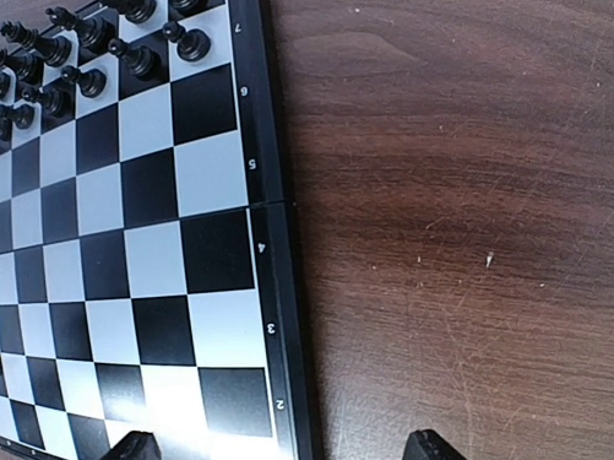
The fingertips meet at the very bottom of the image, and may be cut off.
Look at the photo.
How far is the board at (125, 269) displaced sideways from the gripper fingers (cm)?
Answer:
left by 7.1
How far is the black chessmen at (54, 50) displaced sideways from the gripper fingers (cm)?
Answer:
left by 12.8
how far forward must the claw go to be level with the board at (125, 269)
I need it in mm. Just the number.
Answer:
100
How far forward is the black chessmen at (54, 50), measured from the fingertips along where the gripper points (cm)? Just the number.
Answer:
16.1
